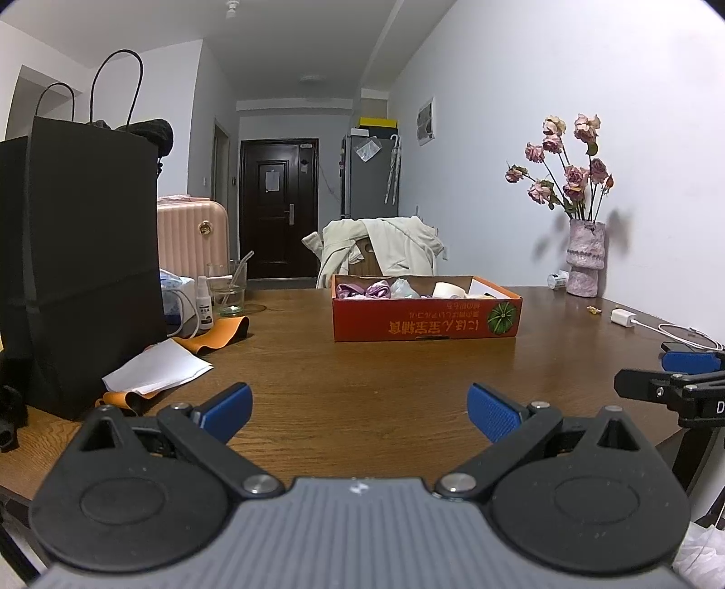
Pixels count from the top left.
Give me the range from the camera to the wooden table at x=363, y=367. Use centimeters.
44.5 centimeters
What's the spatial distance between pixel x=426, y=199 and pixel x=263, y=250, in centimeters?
300.9 centimeters
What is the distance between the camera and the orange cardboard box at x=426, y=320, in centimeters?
53.4 centimeters
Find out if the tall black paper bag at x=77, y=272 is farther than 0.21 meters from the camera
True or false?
true
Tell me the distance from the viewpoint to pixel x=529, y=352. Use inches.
19.2 inches
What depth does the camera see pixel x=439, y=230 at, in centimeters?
235.2 centimeters
